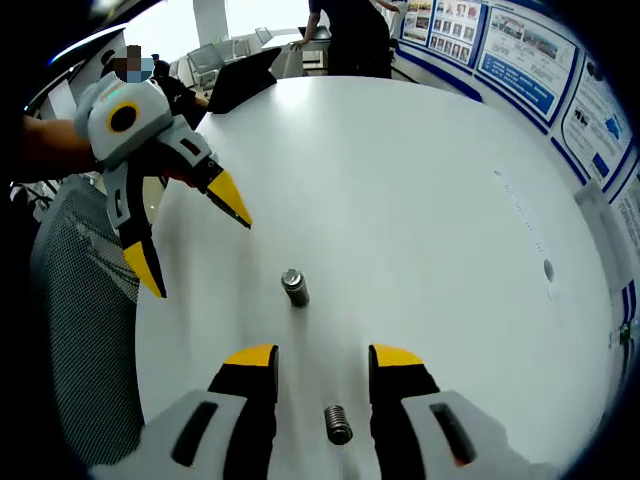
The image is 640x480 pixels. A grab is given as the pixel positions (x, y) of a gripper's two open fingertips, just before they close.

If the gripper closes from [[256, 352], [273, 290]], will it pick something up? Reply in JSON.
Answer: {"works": false, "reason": "finger_hits_object"}

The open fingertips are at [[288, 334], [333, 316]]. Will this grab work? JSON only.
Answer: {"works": false, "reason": "misses"}

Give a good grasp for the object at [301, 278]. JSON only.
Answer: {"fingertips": [[275, 299], [318, 283]]}

